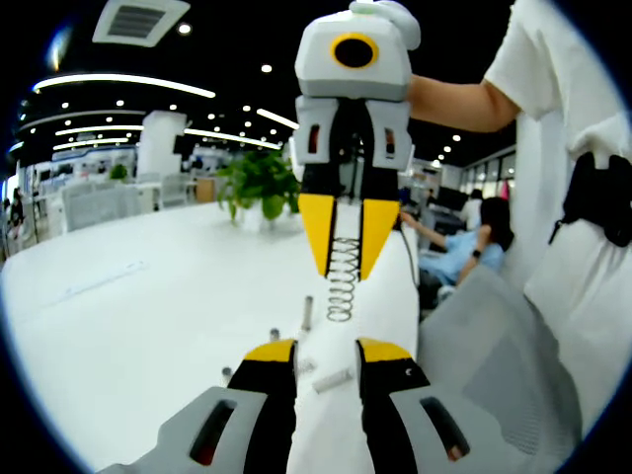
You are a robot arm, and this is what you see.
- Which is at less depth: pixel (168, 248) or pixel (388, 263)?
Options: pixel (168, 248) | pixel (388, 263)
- pixel (168, 248)
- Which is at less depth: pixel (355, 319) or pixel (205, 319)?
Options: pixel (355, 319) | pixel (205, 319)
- pixel (205, 319)
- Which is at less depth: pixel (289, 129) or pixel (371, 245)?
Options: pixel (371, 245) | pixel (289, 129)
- pixel (371, 245)
